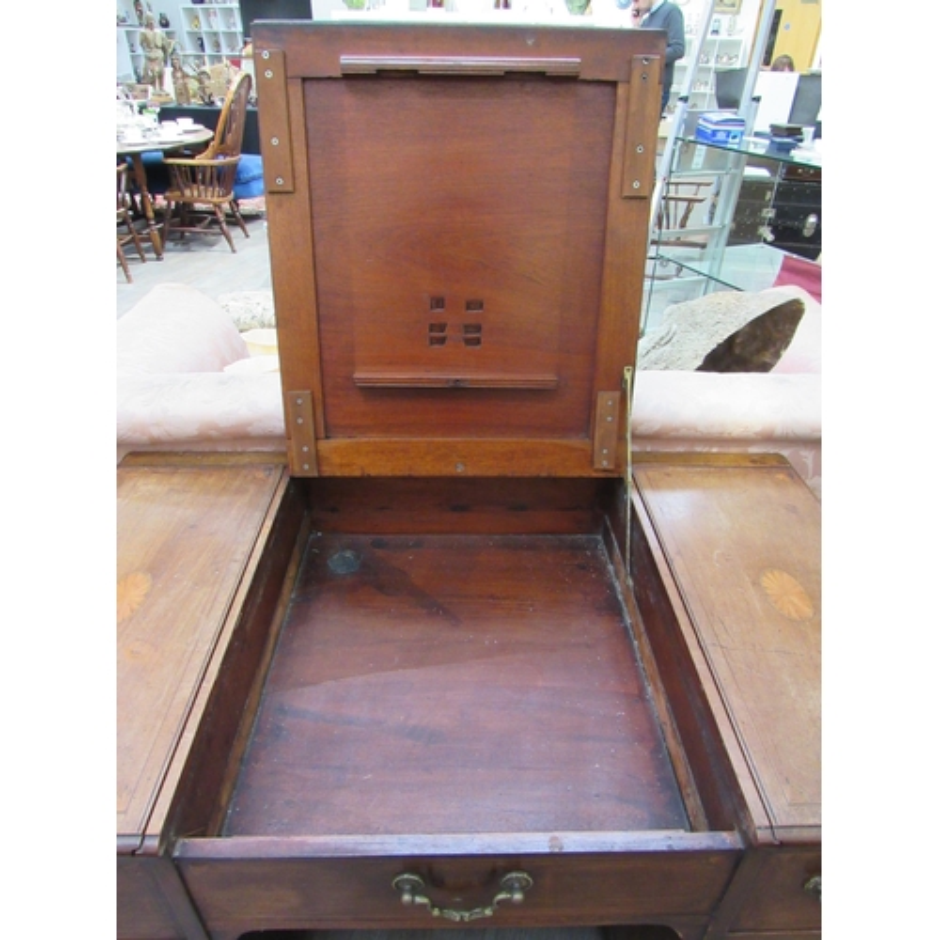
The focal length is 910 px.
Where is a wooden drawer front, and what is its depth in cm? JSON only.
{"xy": [450, 890], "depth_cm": 87.1}
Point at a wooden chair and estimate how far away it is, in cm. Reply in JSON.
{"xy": [211, 173], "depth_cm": 441.7}
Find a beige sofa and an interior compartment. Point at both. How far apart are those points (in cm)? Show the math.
Beige sofa: pixel (247, 403), depth ≈ 123.9 cm
Interior compartment: pixel (455, 672), depth ≈ 112.0 cm
Difference across the image ≈ 44.2 cm
Depth difference = 123.9 − 112.0 = 11.9 cm
Distance = √(difference across the image² + depth difference²) = √(44.2² + 11.9²) = 45.8 cm
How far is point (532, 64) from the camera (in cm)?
101.4
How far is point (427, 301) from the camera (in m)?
1.123
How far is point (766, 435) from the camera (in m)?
1.285
